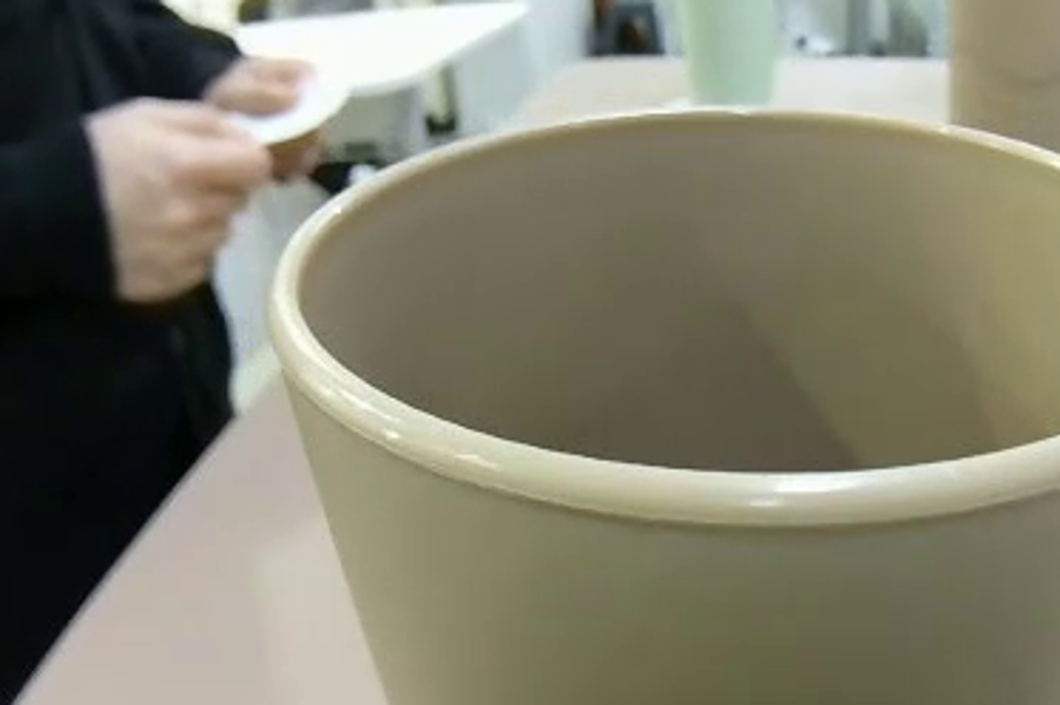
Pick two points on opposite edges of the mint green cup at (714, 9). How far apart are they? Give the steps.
True size ≈ 7.4 cm
Edge pixels: (677, 9), (777, 9)
Apparent size = 777 − 677 = 100 px
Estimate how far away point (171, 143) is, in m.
0.408
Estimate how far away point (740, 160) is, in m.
0.121
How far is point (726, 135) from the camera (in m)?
0.120
